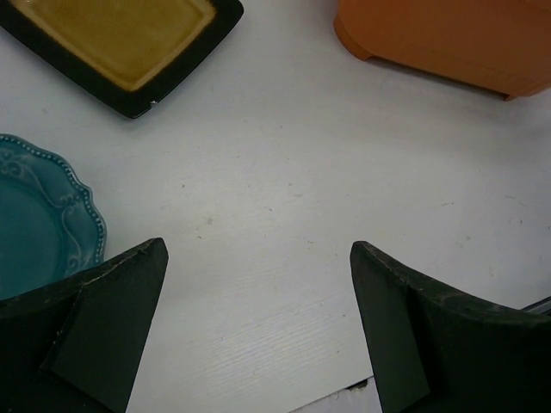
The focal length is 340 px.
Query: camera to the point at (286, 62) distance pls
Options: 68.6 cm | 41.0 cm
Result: 41.0 cm
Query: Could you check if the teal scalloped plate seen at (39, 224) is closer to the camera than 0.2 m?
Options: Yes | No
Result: No
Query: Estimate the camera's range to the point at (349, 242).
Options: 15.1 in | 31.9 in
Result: 15.1 in
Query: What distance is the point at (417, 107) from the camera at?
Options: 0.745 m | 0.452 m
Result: 0.452 m
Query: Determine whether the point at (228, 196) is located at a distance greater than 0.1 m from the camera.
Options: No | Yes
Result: Yes
